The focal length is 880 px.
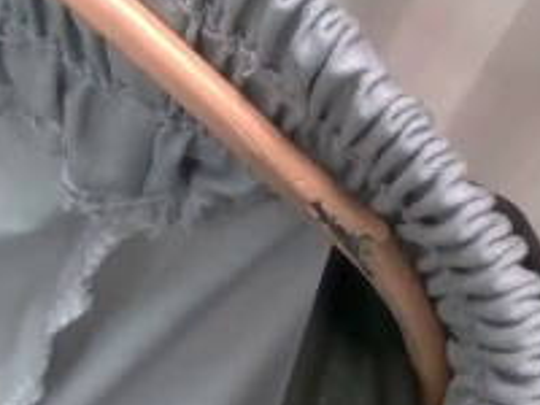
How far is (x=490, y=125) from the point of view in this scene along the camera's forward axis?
1152mm

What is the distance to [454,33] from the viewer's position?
112.5 cm

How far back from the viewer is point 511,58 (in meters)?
1.10

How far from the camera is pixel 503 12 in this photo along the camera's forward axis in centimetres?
108.1
